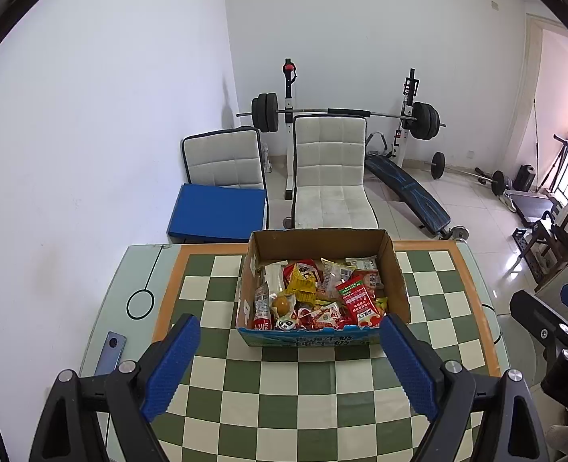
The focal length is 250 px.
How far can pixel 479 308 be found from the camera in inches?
19.17

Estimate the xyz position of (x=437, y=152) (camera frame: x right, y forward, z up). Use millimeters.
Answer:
(1557, 2070, 819)

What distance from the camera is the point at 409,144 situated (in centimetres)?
215.7

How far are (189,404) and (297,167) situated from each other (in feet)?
3.93

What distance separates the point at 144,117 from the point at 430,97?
230.9 cm

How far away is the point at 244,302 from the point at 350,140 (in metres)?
1.06

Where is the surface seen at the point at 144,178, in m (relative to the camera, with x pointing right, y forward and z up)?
(-0.531, 0.824, 0.208)

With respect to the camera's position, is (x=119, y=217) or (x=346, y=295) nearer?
(x=346, y=295)

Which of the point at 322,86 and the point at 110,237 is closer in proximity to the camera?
the point at 110,237

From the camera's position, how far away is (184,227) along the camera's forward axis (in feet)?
3.35

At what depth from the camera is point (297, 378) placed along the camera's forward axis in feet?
1.43

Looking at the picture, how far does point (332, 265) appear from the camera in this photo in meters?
0.56

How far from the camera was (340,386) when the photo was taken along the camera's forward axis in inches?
16.36

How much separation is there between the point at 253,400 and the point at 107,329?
1.484 ft

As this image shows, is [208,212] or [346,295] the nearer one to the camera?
[346,295]

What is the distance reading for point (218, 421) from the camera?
14.60 inches

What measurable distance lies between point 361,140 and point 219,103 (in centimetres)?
103.4

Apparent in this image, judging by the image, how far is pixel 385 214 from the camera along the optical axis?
5.917 feet

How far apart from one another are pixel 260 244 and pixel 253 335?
23.9cm

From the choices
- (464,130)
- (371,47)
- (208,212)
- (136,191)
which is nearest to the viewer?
(136,191)

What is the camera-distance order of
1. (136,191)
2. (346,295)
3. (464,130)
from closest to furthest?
(346,295) < (136,191) < (464,130)

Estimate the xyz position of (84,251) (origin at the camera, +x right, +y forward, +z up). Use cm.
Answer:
(-56.2, 52.4, -4.6)

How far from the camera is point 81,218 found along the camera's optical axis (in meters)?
0.51
